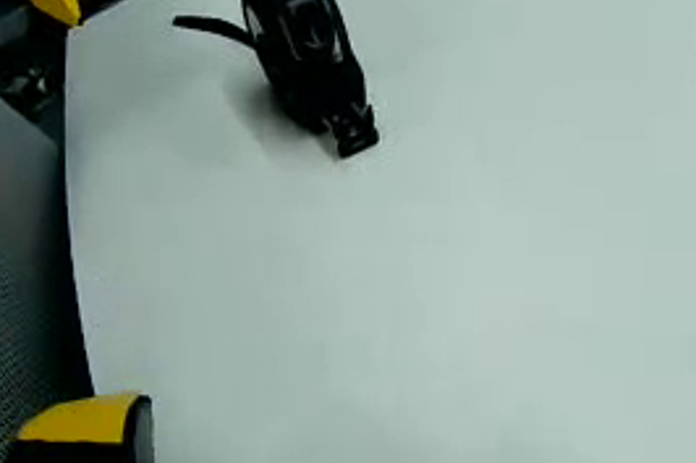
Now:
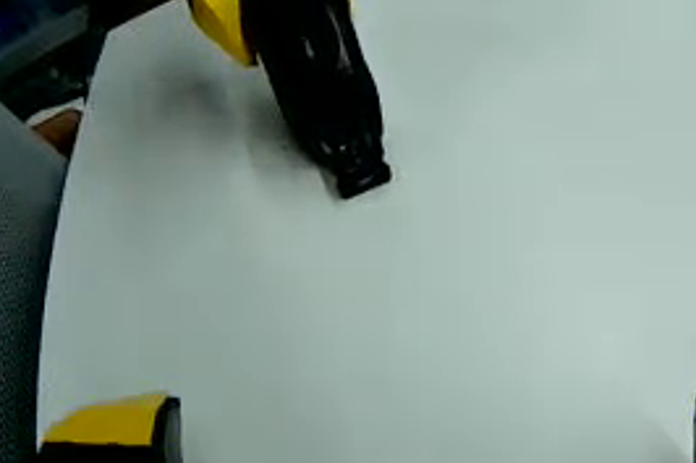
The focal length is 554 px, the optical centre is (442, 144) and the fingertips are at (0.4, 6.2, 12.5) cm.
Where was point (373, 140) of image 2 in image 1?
[363, 111]
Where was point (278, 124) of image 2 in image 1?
[270, 102]
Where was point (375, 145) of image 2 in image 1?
[366, 115]
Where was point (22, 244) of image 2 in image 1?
[38, 227]
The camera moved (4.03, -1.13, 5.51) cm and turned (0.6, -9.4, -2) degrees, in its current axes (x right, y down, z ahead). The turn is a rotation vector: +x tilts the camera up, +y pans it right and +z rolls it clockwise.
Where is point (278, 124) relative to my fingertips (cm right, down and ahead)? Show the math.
In image 1: (270, 102)
Lens distortion: small
Without the rotation = (270, 102) rotated by (-0.6, 9.4, 2) degrees = (367, 105)
Parallax in x = 367 - 278 = 89 px
Pixels from centre = 367 - 442 = -75 px
Depth = (focal length * move right - pixels from centre * move ahead) / parallax = (554 * 4.03 - (-75) * 5.51) / 89 = (2232.62 - (-413.25)) / 89 = 2645.87 / 89 = 29.7 cm
Right of the camera ≈ -9.0 cm
Down from the camera ≈ -1.1 cm
Offset = (right, down, depth) - fingertips = (-9.0, -1.1, 29.7) - (0.4, 6.2, 12.5) = (-9.4, -7.3, 17.2) cm
If I closed now, would that point be between the fingertips? no
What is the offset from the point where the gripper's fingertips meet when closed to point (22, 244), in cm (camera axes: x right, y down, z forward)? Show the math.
In image 1: (38, 227)
Lens distortion: too large to triangulate
Estimated depth ≈ 24.3 cm
Right of the camera ≈ -23.7 cm
Down from the camera ≈ 5.7 cm
Offset = (right, down, depth) - fingertips = (-23.7, 5.7, 24.3) - (0.4, 6.2, 12.5) = (-24.1, -0.5, 11.8) cm
If I closed now, would that point be between the fingertips? no
